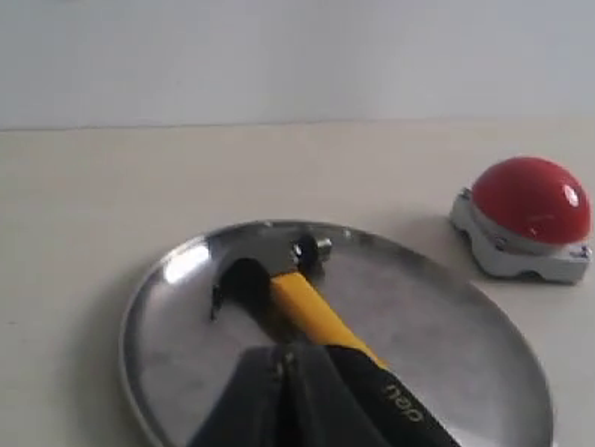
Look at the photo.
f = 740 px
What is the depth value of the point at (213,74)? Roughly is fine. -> Roughly 65cm.
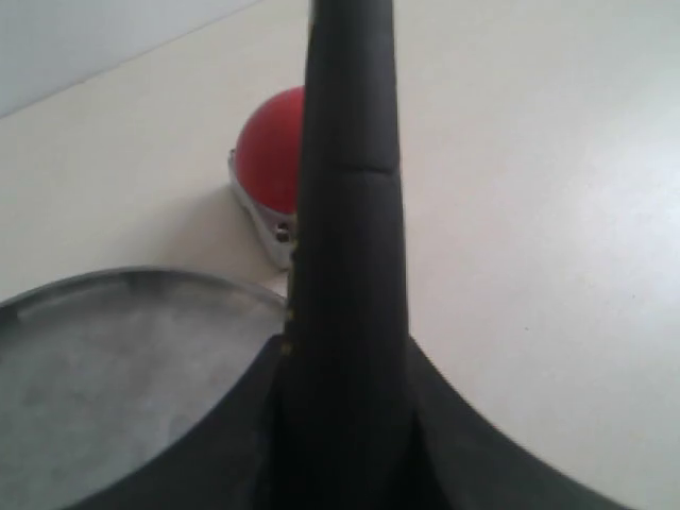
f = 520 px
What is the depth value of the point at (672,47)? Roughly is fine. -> Roughly 43cm.
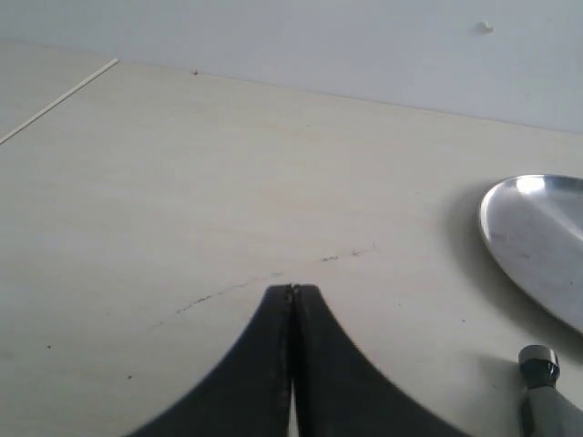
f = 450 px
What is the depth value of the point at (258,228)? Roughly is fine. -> Roughly 41cm.
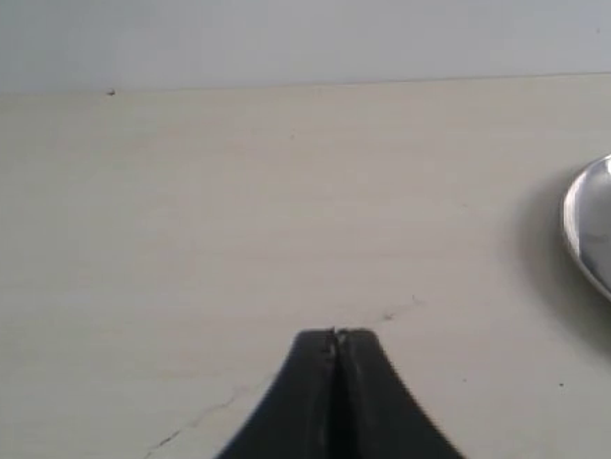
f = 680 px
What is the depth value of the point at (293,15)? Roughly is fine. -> Roughly 64cm.
